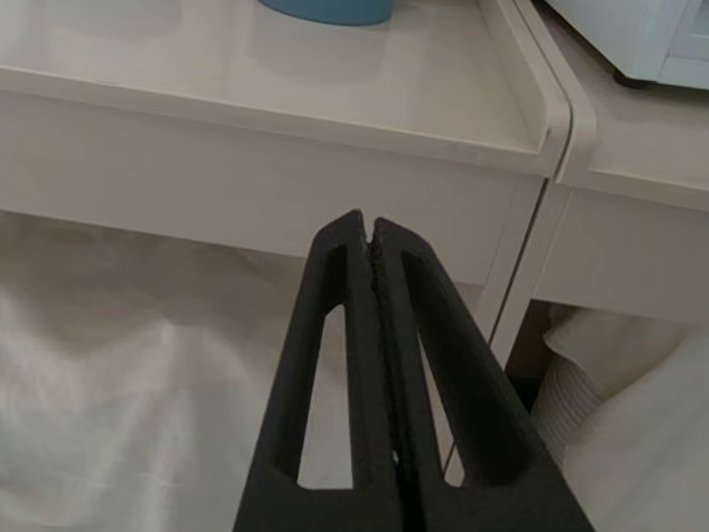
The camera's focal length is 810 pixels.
Is the surface at (689, 459) in excess of 300 millimeters from the lens? True or false?
True
Is the surface at (280, 8) in excess of 500 millimeters from the lens? True or false?
True
Is the surface at (501, 295) in excess of 1000 millimeters from the lens? True or false?
False
Is the surface at (199, 456) in excess of 1600 millimeters from the lens? True or false?
False
Is the surface at (167, 120) in excess of 300 millimeters from the lens? True or false?
True
Is the surface at (522, 28) in excess of 2000 millimeters from the lens? True or false?
False
